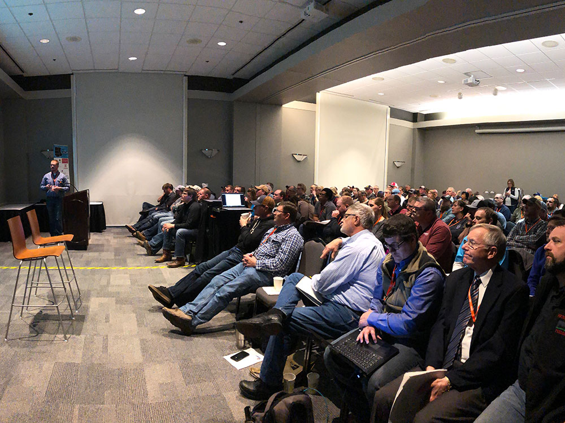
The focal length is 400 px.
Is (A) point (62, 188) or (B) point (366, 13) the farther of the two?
(A) point (62, 188)

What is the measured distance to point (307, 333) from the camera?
2591mm

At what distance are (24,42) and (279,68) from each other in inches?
186

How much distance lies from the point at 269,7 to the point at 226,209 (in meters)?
2.97

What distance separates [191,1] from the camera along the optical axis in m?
5.55

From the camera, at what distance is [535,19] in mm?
4801

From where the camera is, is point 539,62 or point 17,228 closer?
point 17,228

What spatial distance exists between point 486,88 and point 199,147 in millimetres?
8243

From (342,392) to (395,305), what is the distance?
1.92 feet

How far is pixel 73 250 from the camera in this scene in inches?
285

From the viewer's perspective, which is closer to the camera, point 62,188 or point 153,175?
point 62,188

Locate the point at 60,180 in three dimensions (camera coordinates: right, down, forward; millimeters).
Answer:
(-4425, -613, 7772)

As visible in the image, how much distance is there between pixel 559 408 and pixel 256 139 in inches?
392

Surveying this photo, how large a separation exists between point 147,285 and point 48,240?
1.38 meters

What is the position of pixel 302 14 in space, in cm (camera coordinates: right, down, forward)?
(28, -285, 582)

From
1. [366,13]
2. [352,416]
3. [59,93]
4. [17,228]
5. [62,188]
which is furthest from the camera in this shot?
[59,93]

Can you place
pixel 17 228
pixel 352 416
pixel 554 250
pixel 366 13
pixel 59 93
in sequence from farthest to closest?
pixel 59 93
pixel 366 13
pixel 17 228
pixel 352 416
pixel 554 250

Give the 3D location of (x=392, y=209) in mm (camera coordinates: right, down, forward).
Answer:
(1612, -29, 6002)

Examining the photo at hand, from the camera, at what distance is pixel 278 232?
3.71 meters

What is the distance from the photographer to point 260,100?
10.6 meters

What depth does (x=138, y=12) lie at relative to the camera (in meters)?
5.89

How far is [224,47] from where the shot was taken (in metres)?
7.74

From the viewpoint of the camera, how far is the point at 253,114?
10880 millimetres
